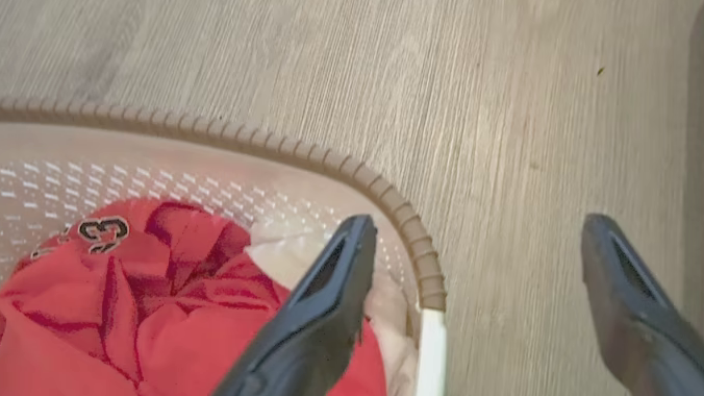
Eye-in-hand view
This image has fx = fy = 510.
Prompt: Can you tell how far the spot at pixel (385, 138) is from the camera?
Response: About 0.391 meters.

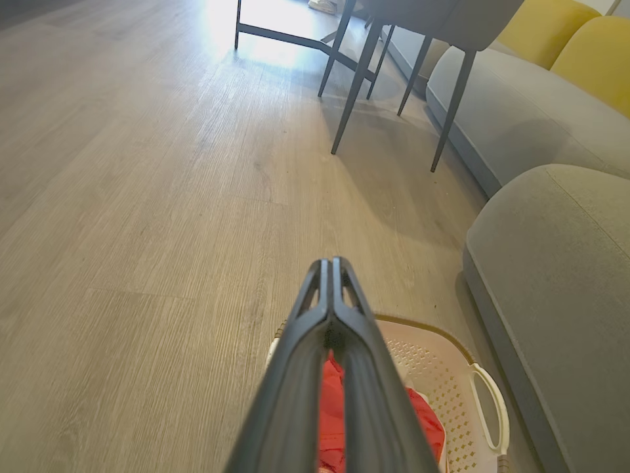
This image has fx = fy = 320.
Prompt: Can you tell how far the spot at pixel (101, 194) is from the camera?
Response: About 0.729 meters.

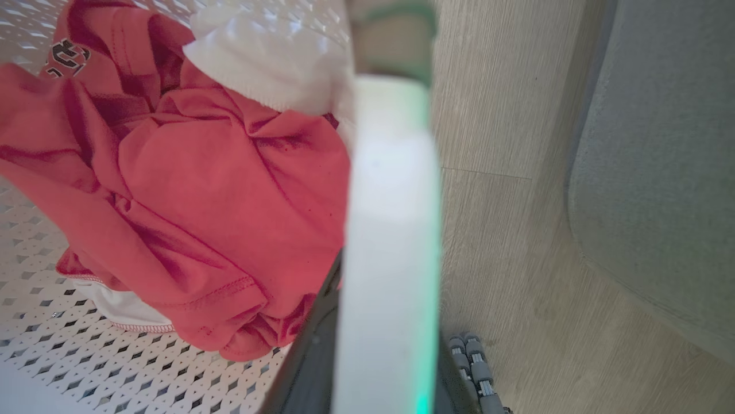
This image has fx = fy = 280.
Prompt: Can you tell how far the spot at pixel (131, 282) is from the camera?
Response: About 0.168 meters.

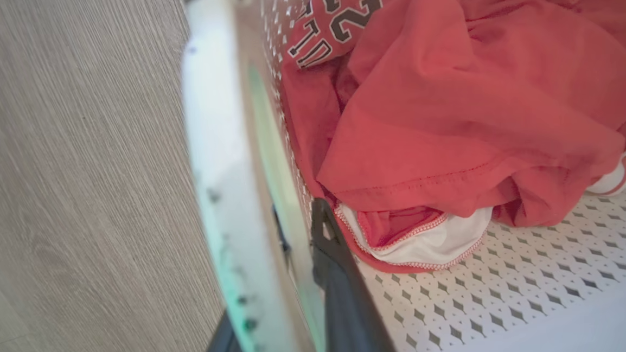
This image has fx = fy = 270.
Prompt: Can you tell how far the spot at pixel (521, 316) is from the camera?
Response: About 0.140 meters.

